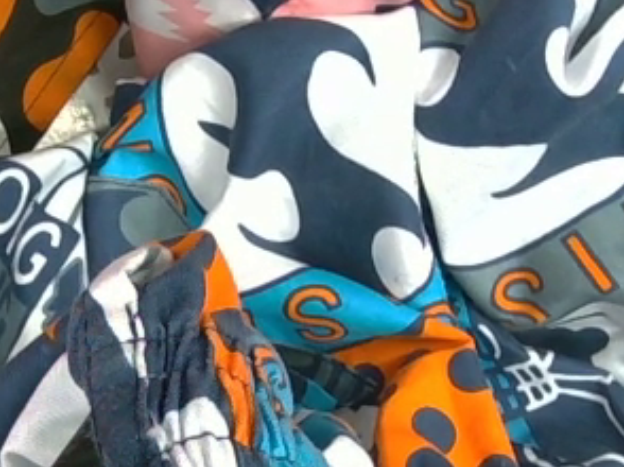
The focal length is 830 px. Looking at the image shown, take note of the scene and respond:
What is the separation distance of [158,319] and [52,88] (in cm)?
18.4

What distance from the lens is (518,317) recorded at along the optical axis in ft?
0.756

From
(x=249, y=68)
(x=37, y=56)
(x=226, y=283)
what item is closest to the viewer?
(x=226, y=283)

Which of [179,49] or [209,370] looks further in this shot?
[179,49]

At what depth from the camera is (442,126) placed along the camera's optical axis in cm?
22.5

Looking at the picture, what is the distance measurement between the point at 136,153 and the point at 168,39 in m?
0.038

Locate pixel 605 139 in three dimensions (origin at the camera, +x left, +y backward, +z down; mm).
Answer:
(-72, -222, -23)

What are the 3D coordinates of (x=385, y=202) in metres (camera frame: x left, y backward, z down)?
(-0.018, -0.220, -0.008)

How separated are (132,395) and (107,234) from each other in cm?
12.6

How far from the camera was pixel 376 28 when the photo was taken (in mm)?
226

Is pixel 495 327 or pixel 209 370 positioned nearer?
pixel 209 370

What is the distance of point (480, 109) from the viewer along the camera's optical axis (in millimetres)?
222

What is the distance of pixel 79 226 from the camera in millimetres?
221

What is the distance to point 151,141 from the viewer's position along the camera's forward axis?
228 mm

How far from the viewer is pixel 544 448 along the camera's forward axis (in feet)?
0.712

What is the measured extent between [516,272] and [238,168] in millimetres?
78

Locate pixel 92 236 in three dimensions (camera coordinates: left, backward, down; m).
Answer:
(0.060, -0.220, 0.001)

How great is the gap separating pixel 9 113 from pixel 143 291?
177 millimetres

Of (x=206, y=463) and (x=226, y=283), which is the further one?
(x=226, y=283)

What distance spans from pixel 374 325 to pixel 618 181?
71 mm

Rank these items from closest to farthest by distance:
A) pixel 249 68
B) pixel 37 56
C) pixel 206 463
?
pixel 206 463, pixel 249 68, pixel 37 56

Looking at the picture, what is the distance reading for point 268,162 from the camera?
0.217 metres

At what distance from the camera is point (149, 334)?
108 mm
